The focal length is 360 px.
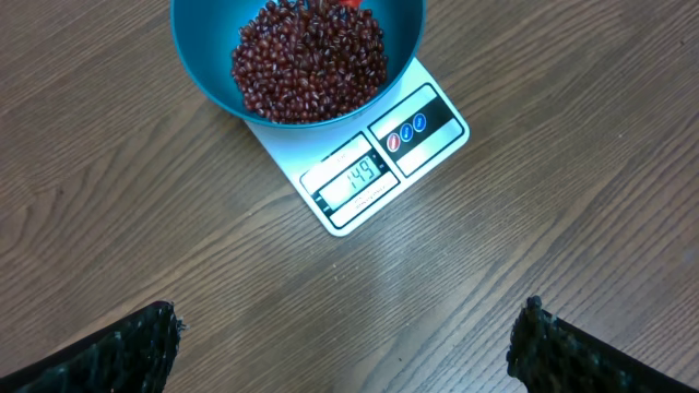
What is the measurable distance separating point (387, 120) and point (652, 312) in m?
0.285

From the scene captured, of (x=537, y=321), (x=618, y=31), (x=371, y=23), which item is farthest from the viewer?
(x=618, y=31)

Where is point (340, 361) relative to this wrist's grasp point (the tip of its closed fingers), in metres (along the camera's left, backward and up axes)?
(0.008, -0.205, -0.106)

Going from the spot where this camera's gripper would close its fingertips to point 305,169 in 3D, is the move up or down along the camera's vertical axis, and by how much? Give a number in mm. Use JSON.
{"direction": "up", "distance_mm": 57}

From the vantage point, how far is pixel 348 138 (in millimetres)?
301

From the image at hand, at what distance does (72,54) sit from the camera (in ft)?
1.102

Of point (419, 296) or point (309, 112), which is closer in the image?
point (309, 112)

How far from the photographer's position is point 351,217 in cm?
30.0

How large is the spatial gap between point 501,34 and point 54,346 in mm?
492

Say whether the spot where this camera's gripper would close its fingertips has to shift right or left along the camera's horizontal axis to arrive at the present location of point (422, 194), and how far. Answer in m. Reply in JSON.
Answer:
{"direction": "right", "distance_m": 0.065}

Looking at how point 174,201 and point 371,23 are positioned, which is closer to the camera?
point 371,23

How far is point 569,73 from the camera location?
331 mm

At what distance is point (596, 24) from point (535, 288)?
0.850 feet

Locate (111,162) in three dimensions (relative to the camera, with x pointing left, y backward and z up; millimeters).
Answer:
(219, -322, 33)

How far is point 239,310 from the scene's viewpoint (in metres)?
0.305

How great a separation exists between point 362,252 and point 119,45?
30.4 centimetres

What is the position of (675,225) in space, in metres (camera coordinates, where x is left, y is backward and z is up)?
(-0.291, -0.314, -0.025)

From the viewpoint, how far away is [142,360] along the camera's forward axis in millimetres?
80

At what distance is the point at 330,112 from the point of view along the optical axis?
0.870ft

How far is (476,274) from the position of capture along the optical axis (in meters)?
0.309

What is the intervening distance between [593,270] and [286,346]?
0.905 feet

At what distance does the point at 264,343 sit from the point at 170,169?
0.176 m

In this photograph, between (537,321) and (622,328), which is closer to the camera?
(537,321)

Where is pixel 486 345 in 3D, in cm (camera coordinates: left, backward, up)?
(-11.6, -30.2, -12.7)

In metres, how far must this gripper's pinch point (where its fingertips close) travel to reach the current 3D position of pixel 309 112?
0.196

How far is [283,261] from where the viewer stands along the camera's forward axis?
0.310m

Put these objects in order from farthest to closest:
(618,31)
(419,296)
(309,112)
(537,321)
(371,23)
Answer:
(618,31), (419,296), (371,23), (309,112), (537,321)
